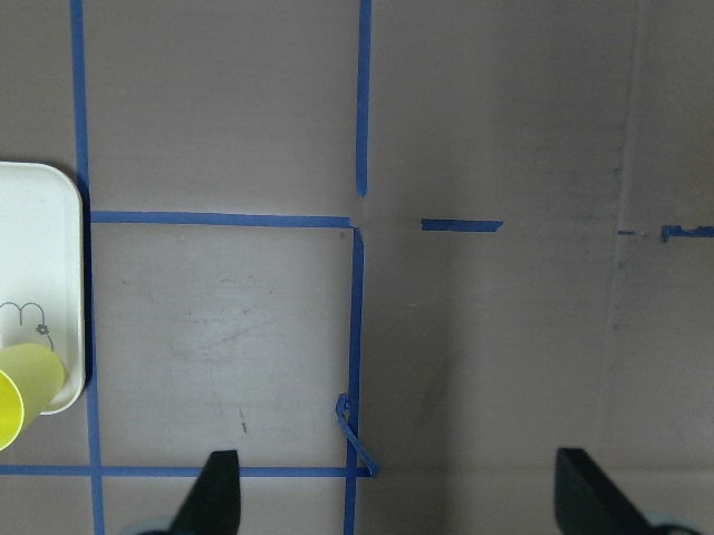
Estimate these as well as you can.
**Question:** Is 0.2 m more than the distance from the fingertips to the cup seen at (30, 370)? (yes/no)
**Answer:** no

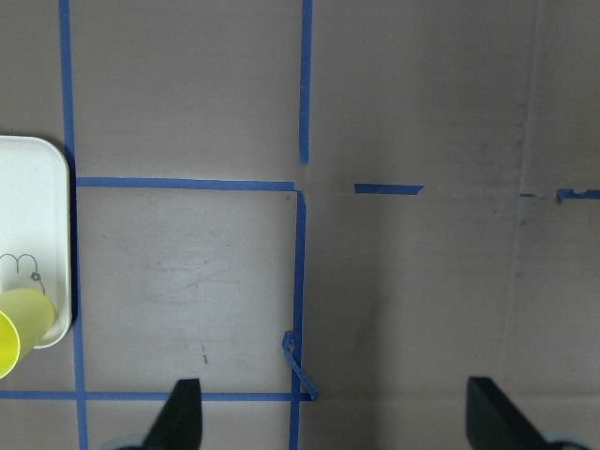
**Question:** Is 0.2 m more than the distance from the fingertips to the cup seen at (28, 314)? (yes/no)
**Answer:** no

